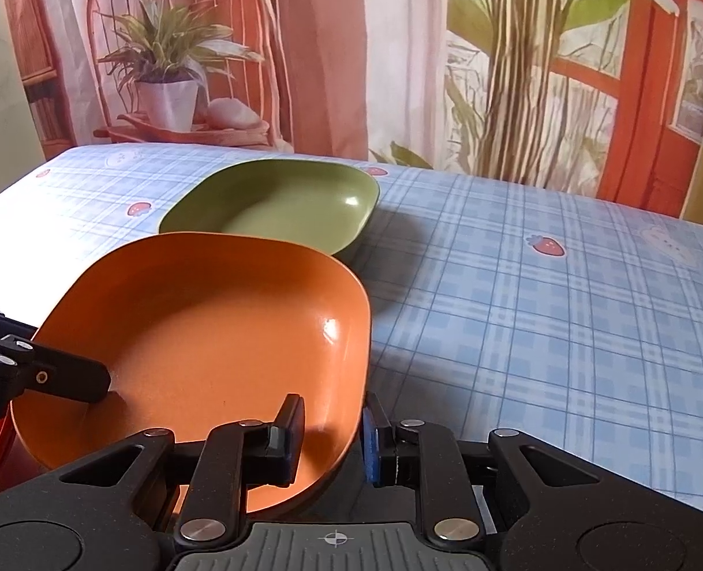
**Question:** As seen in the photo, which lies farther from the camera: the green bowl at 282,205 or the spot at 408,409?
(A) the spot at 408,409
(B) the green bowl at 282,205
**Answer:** B

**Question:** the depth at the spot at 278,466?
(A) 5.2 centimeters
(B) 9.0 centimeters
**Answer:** B

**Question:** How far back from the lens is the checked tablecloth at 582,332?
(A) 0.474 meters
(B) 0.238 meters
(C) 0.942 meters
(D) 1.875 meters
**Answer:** B

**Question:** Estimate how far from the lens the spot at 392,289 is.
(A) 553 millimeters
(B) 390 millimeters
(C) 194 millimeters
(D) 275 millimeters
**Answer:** D

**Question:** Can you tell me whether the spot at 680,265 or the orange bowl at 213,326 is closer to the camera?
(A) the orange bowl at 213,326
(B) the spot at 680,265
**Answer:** A

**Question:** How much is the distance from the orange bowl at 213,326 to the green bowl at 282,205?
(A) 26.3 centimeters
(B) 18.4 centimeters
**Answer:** B

